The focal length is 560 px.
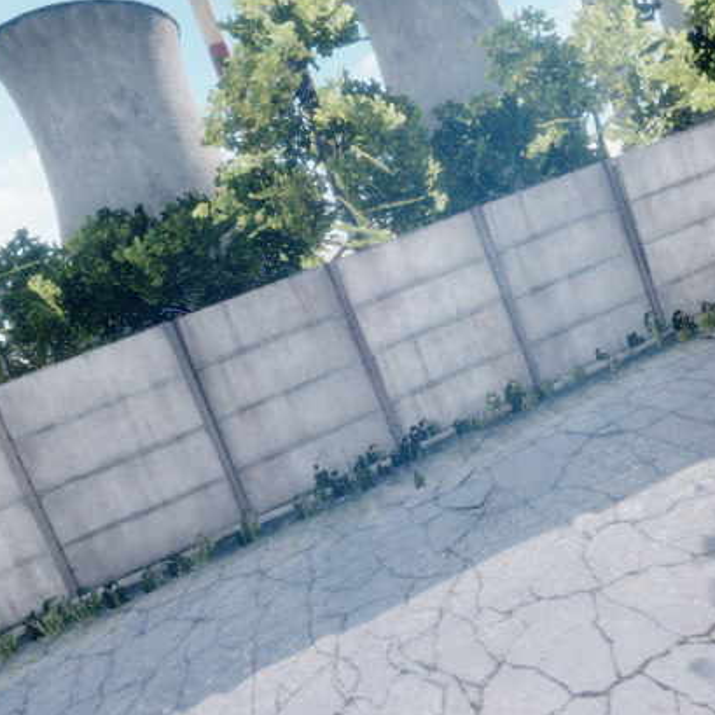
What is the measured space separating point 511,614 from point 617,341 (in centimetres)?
698

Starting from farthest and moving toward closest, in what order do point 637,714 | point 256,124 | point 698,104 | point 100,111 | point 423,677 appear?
point 100,111
point 698,104
point 256,124
point 423,677
point 637,714

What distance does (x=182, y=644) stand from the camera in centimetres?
770

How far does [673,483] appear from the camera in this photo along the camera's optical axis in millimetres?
6234

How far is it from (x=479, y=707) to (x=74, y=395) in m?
7.90

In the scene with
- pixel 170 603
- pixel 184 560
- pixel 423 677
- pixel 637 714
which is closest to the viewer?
pixel 637 714

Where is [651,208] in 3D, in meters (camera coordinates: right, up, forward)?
(5.87, 2.96, 10.25)

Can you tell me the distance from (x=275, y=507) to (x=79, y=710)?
3.86 meters

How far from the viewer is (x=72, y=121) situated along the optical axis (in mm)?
70805

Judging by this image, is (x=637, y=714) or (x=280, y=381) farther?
(x=280, y=381)

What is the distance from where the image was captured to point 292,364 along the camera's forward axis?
10320 millimetres

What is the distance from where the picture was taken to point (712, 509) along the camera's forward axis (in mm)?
5564

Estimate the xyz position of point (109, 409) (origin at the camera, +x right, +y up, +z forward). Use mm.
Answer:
(-4016, -778, 10037)

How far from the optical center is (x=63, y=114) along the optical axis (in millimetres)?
70959

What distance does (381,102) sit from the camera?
37.1 feet

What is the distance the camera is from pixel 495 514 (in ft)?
23.9

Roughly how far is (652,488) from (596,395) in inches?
127

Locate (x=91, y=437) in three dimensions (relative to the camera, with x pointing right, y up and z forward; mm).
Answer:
(-4277, -1227, 10084)

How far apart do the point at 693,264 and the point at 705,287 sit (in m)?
0.58

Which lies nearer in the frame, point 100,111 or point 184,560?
point 184,560

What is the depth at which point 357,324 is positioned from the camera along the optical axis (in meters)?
10.3

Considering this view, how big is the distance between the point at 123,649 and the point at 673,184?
39.0 ft

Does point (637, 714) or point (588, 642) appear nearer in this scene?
point (637, 714)
